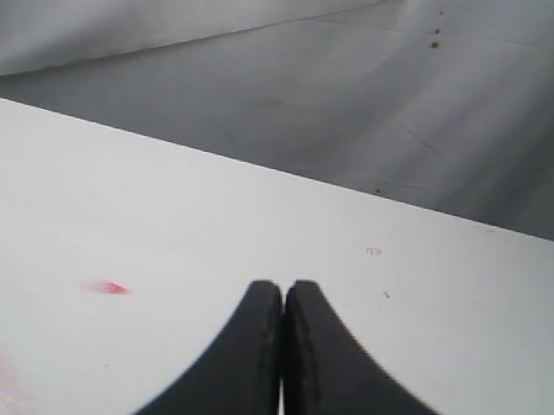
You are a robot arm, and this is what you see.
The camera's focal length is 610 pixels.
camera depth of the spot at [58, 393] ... 365 mm
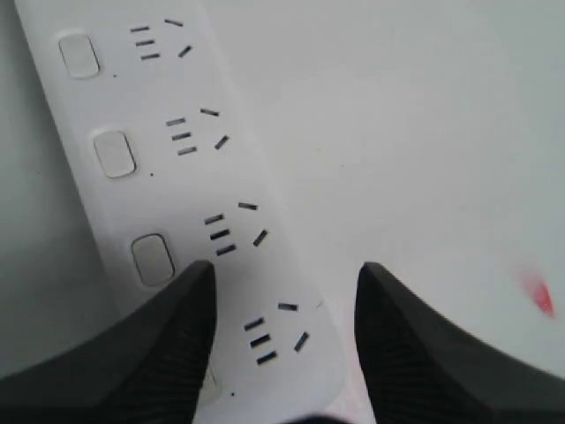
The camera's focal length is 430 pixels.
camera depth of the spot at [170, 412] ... 78 mm
